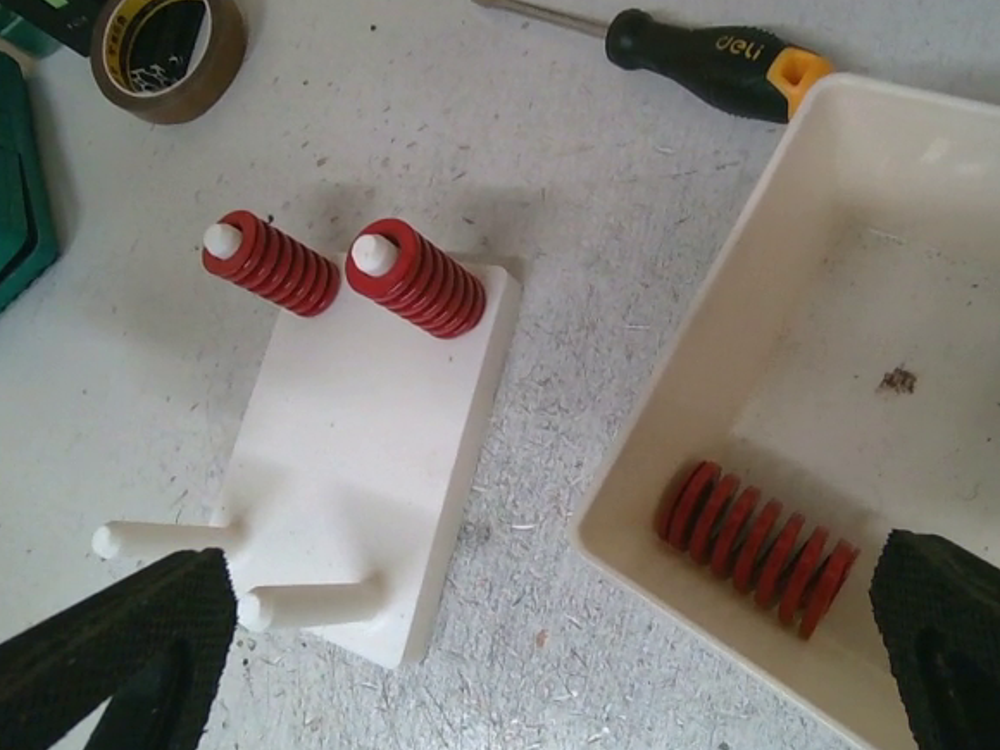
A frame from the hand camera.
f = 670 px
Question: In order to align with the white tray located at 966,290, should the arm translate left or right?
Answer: right

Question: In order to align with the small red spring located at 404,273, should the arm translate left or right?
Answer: left

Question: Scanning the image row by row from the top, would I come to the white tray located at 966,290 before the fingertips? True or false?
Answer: true

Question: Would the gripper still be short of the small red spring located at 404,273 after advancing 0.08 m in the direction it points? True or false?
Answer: true

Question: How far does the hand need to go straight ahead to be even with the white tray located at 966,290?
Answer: approximately 5.0 in

